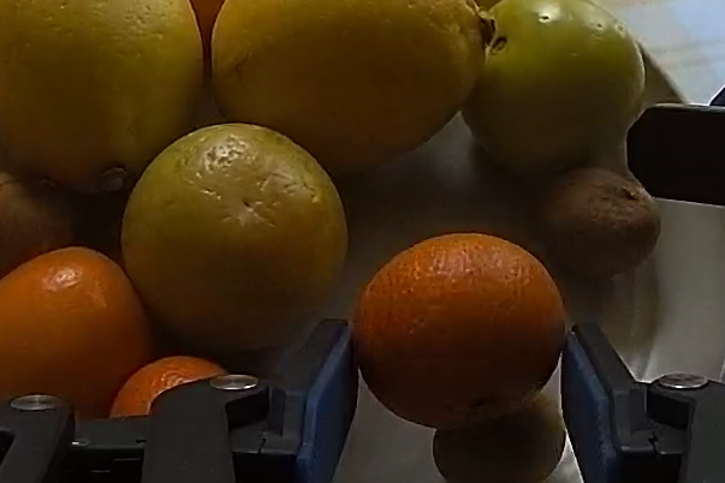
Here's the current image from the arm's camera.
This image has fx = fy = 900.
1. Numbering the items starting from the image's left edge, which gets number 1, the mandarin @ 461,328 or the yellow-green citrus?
the yellow-green citrus
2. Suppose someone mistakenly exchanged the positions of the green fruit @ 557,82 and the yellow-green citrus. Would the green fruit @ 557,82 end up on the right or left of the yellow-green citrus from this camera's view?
left
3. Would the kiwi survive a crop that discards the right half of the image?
no
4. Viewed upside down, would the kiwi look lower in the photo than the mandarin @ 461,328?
no
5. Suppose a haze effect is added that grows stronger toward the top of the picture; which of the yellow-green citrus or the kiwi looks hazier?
the yellow-green citrus
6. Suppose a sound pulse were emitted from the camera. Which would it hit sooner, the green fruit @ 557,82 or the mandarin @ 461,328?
the mandarin
